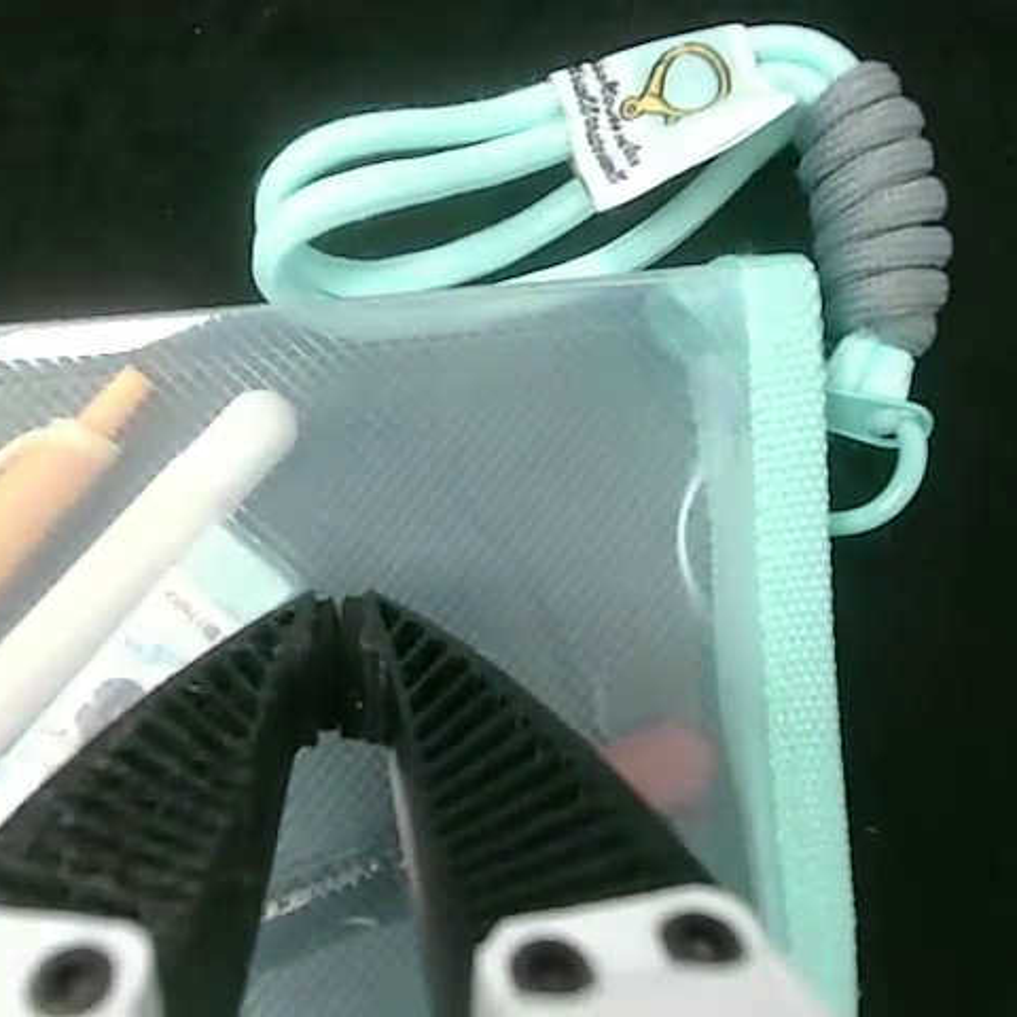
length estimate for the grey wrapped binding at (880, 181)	4.0 cm
